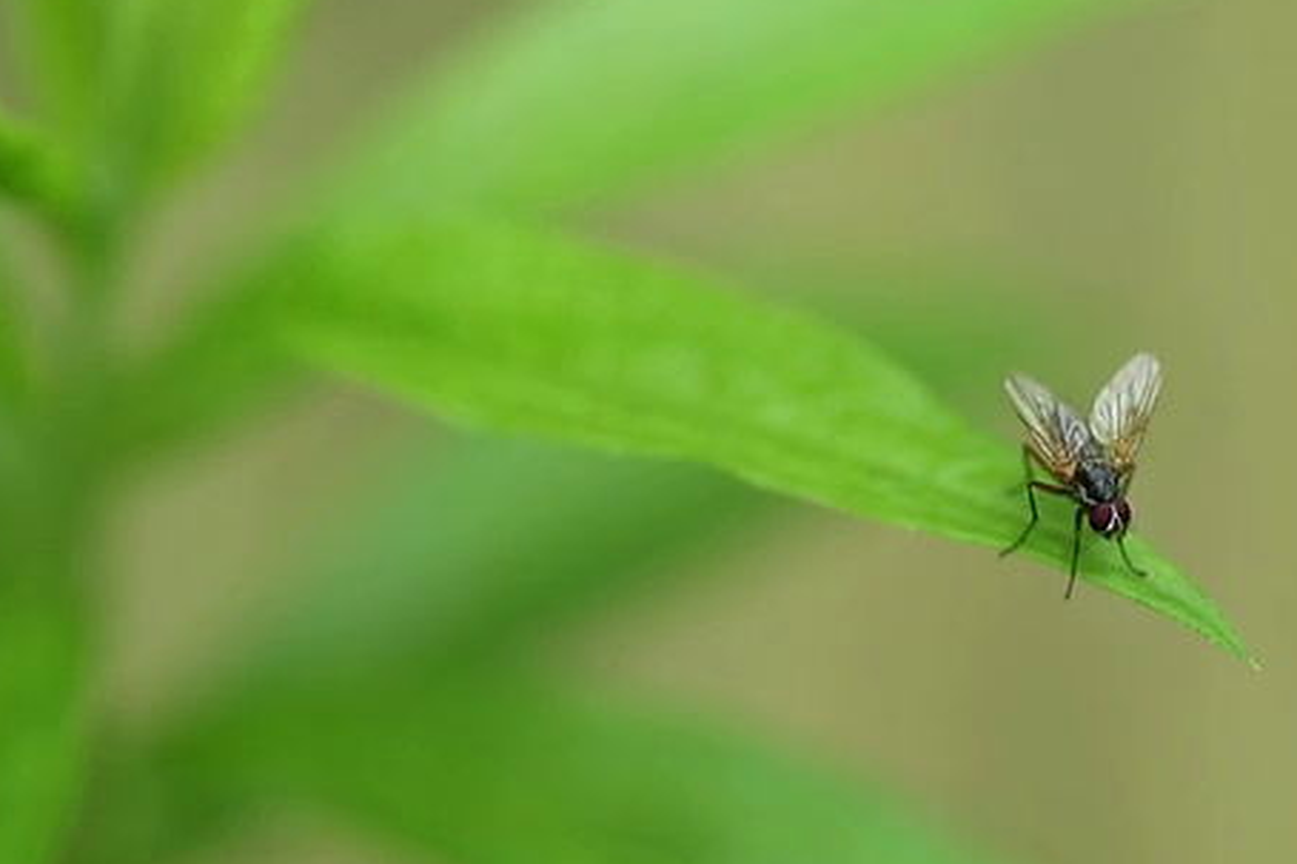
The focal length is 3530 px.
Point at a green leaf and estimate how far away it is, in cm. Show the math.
Pixel: (671, 380)
Edge pixels: (286, 252), (1235, 637)
Apparent size = √((1235 - 286)² + (637 - 252)²) = 1024 px
True size ≈ 3.0 cm
Depth = focal length × true size / apparent size = 3530 × 3.0 / 1024 = 10.3 cm
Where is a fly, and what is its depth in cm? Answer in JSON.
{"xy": [1087, 451], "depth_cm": 12.0}
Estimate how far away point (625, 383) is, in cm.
10.4
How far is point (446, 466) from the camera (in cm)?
15.5
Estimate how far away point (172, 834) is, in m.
0.14
